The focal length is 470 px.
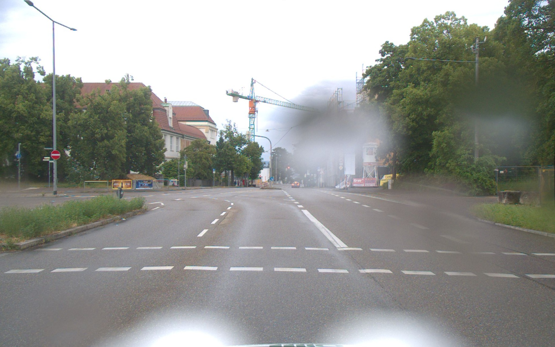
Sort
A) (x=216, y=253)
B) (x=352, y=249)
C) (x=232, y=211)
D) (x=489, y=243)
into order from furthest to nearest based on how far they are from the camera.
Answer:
1. (x=232, y=211)
2. (x=489, y=243)
3. (x=352, y=249)
4. (x=216, y=253)

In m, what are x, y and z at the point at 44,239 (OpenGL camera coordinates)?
(-5.33, -1.47, -10.46)

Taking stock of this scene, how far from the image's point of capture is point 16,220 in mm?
10358

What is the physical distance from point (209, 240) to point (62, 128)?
169ft

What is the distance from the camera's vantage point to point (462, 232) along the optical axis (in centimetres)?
1324

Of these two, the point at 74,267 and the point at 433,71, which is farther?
the point at 433,71

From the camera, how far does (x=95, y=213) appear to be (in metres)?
14.5

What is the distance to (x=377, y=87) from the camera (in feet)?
148

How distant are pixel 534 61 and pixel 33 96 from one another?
47.6m

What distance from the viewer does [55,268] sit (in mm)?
7679

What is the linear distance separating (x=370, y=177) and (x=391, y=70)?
28960mm

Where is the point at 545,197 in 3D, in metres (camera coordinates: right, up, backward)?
(13.64, -1.33, -24.20)

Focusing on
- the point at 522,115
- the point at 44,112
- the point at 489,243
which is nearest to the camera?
the point at 489,243

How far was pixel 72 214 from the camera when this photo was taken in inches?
538

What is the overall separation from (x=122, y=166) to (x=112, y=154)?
7.82 m

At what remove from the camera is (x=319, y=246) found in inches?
396

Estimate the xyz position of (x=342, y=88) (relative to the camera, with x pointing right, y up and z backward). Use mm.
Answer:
(9686, 12694, -75377)

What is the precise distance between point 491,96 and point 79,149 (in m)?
45.9

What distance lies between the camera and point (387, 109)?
132ft

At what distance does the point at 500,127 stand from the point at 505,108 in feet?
72.6

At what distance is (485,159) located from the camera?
1317 inches

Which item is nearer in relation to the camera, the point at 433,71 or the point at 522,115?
the point at 522,115
